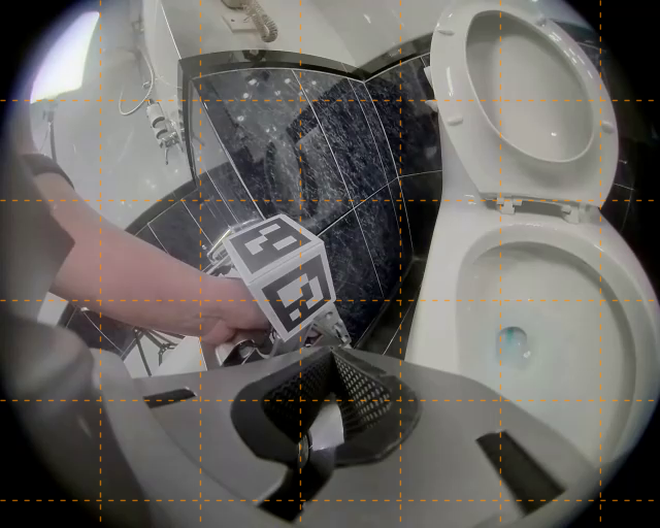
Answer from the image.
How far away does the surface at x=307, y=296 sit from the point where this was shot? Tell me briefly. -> Somewhere near 127 mm.
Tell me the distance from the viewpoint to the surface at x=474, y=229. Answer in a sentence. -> The depth is 203 mm.
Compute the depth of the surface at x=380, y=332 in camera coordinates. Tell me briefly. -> 545 mm or so.
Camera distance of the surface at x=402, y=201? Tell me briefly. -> Around 605 mm.
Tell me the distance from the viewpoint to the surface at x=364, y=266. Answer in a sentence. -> It's 484 mm away.
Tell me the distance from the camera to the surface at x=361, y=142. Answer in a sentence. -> The surface at x=361, y=142 sits about 393 mm away.
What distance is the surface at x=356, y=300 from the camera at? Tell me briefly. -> Roughly 486 mm from the viewpoint.
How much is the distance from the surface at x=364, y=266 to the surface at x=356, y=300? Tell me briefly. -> Somewhere around 110 mm.
